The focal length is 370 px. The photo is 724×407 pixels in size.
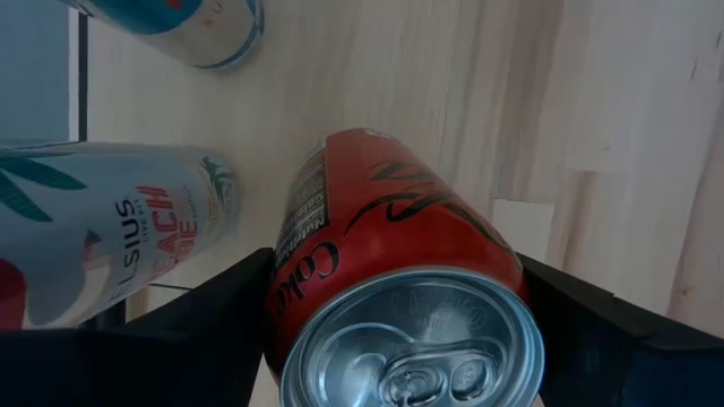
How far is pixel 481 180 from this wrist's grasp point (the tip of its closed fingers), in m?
0.159

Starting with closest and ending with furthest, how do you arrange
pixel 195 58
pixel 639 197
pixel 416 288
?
pixel 416 288 → pixel 195 58 → pixel 639 197

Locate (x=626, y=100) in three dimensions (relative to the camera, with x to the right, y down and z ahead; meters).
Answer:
(0.172, -0.071, 0.239)

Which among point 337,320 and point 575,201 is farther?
point 575,201

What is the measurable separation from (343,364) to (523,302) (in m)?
0.040

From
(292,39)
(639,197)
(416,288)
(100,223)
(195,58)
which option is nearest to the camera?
(416,288)

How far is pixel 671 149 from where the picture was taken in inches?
9.55

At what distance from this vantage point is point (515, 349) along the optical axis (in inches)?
3.06

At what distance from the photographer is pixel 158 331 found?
58 millimetres

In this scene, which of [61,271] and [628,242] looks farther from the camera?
[628,242]

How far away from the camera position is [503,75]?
9.36 inches

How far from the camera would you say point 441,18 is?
0.193 meters

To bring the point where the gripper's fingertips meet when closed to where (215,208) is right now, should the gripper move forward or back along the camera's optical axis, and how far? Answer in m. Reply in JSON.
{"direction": "forward", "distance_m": 0.062}

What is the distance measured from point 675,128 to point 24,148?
0.331 meters

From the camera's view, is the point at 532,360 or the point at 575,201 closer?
the point at 532,360

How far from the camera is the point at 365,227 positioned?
0.077 m

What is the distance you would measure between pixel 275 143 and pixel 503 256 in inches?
6.07

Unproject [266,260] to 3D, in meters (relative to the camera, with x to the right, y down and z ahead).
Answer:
(-0.025, 0.014, 0.094)

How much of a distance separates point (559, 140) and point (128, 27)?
0.796 feet

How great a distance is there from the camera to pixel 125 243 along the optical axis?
4.20 inches

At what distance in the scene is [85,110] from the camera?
8.08 inches

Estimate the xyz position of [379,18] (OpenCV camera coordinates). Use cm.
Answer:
(0.8, -10.0, 19.3)

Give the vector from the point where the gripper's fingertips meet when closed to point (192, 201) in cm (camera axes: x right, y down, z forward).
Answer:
(-8.0, -2.1, 4.0)

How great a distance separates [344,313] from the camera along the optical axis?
0.072 m

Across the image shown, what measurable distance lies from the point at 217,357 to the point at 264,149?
0.497 ft

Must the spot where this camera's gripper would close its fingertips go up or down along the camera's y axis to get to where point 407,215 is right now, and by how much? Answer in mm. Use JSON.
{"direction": "up", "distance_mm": 17}

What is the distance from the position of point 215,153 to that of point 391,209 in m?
0.155
